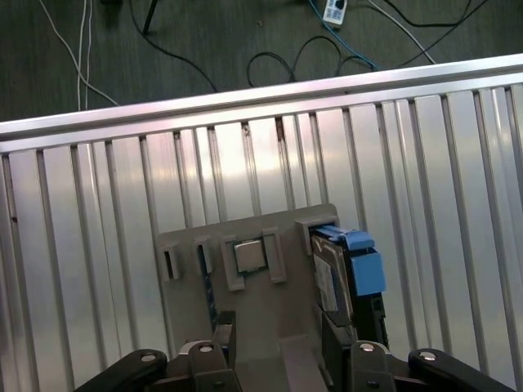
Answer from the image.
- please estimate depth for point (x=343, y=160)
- 38.0 centimetres
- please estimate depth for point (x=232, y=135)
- 37.8 centimetres
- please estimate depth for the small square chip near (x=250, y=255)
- 35.7 centimetres
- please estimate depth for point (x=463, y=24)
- 126.8 centimetres
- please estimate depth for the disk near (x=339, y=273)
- 23.5 centimetres
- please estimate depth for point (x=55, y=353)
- 36.8 centimetres
